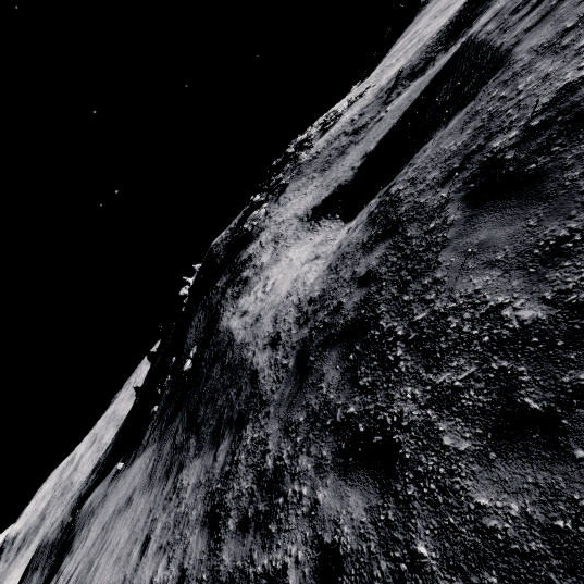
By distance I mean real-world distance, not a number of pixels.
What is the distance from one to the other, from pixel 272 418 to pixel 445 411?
4009 mm

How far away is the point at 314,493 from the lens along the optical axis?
377cm

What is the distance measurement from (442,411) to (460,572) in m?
1.06

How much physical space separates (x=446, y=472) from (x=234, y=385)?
7.92 meters

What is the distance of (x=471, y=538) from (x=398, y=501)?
0.69 metres

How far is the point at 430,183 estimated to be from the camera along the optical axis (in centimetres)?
587

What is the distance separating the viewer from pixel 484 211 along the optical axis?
154 inches

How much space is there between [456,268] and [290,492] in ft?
10.6

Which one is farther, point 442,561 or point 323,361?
point 323,361

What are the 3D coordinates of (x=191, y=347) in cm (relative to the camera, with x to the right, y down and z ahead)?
(-726, 399, 2485)

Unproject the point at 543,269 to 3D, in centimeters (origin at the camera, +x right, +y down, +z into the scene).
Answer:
(192, -18, 274)

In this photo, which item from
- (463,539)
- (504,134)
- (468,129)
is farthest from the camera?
(468,129)

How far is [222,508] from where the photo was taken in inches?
229

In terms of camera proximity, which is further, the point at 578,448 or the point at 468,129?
the point at 468,129

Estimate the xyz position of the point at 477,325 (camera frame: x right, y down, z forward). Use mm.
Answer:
(1573, 285, 3014)

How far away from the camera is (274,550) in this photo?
3.79 metres

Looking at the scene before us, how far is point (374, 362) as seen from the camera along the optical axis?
4.18m

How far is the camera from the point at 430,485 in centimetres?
254

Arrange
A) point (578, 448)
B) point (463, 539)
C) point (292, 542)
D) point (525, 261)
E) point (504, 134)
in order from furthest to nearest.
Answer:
1. point (504, 134)
2. point (292, 542)
3. point (525, 261)
4. point (463, 539)
5. point (578, 448)

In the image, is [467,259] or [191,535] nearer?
[467,259]

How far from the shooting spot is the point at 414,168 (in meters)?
7.13

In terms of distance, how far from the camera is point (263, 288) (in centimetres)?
1556

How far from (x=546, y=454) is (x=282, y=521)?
308 centimetres
